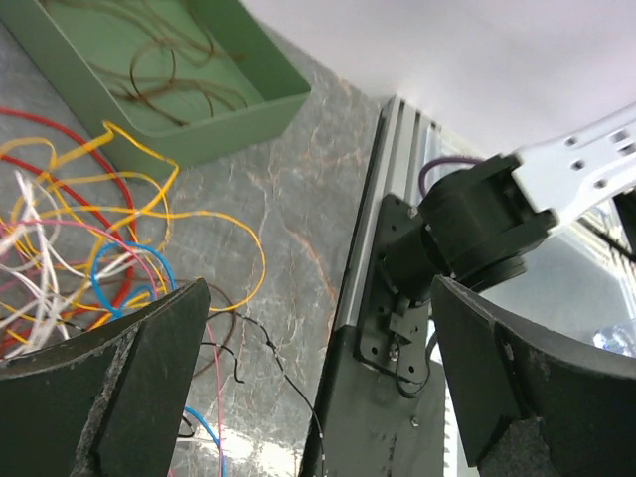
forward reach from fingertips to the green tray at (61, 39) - 179 millimeters
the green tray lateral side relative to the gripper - left
